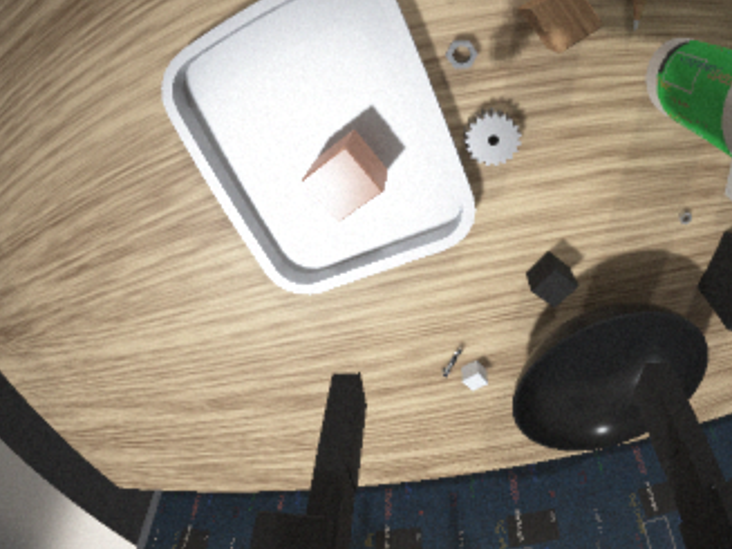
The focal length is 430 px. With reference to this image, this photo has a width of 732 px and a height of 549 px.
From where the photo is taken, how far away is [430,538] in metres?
0.53

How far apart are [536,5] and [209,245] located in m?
0.28

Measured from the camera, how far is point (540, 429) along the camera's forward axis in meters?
0.36

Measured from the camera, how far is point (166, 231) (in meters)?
0.32

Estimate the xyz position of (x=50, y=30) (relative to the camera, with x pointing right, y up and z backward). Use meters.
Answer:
(-0.245, 0.182, -0.234)

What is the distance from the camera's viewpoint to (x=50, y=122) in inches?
10.87

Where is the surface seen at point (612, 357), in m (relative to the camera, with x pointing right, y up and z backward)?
(0.223, -0.074, -0.345)

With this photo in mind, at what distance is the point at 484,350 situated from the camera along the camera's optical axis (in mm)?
360

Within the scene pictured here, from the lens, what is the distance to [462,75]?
237 millimetres

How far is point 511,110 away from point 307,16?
0.14 meters

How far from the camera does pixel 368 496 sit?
622mm

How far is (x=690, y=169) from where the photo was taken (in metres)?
0.24

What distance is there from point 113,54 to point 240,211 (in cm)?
15.2

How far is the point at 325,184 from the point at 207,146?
0.309 feet
